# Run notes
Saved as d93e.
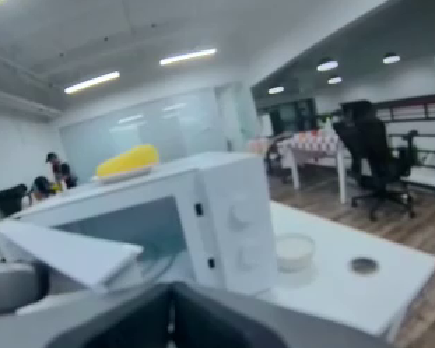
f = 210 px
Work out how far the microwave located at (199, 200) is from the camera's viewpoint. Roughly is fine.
It's 0.3 meters away.
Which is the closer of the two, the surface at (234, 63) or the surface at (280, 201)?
The surface at (280, 201) is closest.
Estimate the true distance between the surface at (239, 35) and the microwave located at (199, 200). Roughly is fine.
Around 5.9 meters, point to point.
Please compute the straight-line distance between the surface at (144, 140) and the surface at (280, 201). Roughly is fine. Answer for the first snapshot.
It comes to 3.5 meters.
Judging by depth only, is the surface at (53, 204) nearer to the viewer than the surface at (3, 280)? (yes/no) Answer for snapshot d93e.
No.
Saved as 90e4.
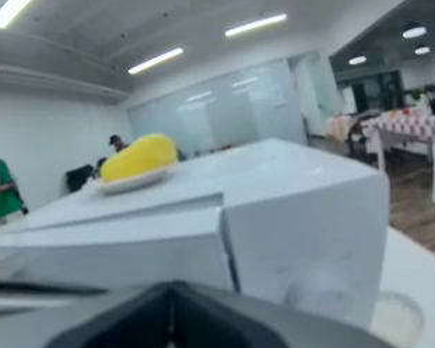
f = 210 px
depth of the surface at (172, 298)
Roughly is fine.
Maybe 0.1 meters.
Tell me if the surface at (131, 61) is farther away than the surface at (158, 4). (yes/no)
Yes.
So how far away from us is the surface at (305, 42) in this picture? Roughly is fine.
Looks like 4.5 meters.
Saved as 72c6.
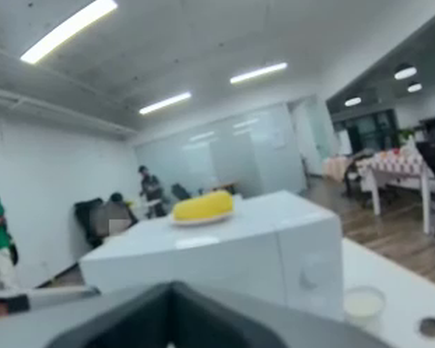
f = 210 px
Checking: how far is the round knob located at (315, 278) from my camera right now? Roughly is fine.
Its depth is about 0.3 meters.
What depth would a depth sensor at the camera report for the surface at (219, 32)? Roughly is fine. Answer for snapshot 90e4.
That's 4.6 meters.
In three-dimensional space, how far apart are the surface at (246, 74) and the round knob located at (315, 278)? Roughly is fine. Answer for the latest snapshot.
Best guess: 4.7 meters.
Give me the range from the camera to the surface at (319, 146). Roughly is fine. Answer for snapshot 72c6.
Depth: 5.2 meters.
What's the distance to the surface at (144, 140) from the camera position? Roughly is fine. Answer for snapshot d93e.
4.9 meters, roughly.
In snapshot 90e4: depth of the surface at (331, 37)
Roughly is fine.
4.0 meters.
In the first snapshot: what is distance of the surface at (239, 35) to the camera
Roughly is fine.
About 5.0 meters from the camera.
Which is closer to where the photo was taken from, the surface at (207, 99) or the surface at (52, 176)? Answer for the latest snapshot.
Closer: the surface at (52, 176)
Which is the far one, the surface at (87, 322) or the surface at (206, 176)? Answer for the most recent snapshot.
The surface at (206, 176).
